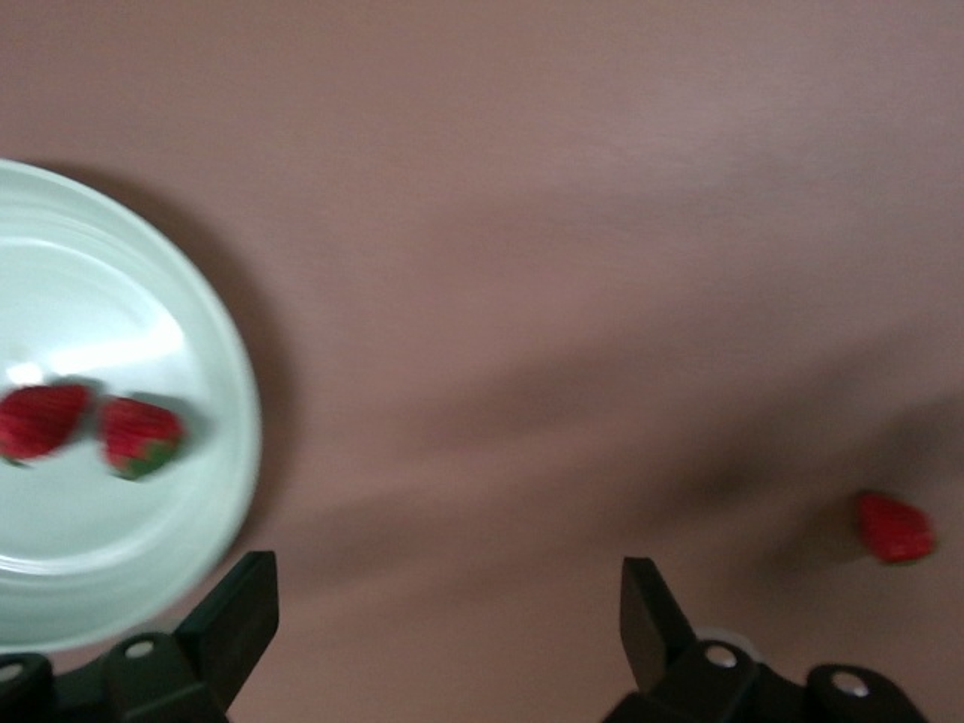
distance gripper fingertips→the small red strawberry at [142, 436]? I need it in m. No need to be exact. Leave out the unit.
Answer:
0.15
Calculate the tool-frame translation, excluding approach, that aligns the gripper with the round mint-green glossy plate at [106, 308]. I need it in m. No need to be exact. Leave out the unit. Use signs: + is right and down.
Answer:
(-0.15, -0.08)
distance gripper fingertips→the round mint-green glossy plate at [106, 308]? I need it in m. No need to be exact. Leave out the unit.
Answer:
0.19
